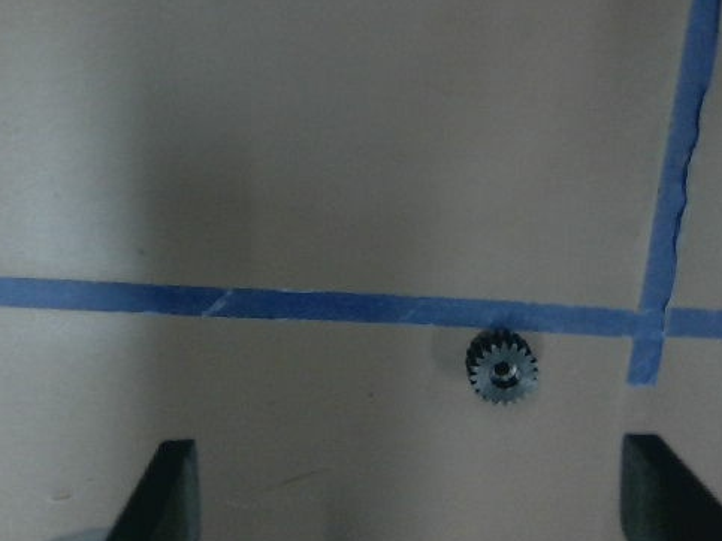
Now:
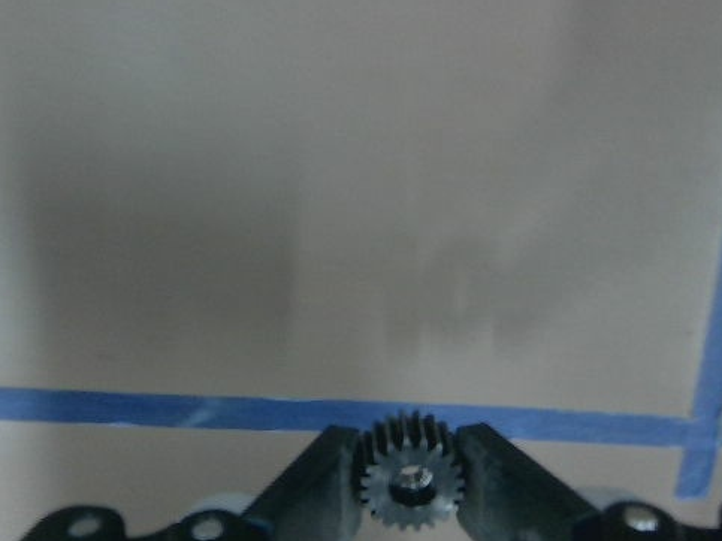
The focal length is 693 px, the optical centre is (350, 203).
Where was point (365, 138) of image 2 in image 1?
[359, 61]
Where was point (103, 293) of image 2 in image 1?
[138, 196]
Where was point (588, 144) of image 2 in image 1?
[547, 67]
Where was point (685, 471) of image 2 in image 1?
[636, 360]
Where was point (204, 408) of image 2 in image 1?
[223, 298]
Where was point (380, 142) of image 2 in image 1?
[372, 65]
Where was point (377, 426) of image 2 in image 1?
on the gripper
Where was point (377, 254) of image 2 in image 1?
[370, 163]
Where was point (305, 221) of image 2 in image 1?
[309, 134]
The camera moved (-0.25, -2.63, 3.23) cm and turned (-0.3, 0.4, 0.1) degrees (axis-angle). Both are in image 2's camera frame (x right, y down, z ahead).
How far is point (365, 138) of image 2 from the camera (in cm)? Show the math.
In image 1: (359, 61)
Lens distortion: small
Without the rotation = (359, 61) rotated by (0.3, -0.4, -0.1) degrees = (354, 57)
Shift in y = 57 - 138 = -81 px
Pixels from centre = 57 - 203 = -146 px
Depth = (focal length * move down - pixels from centre * move ahead) / shift = (693 * (-2.63) - (-146) * 3.23) / (-81) = (-1822.59 - (-471.58)) / (-81) = -1351.01 / (-81) = 16.7 cm
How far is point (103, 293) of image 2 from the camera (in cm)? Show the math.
In image 1: (138, 196)
Lens distortion: small
Without the rotation = (138, 196) rotated by (0.3, -0.4, -0.1) degrees = (133, 193)
Shift in y = 193 - 293 = -100 px
Pixels from centre = 193 - 203 = -10 px
Depth = (focal length * move down - pixels from centre * move ahead) / shift = (693 * (-2.63) - (-10) * 3.23) / (-100) = (-1822.59 - (-32.3)) / (-100) = -1790.29 / (-100) = 17.9 cm
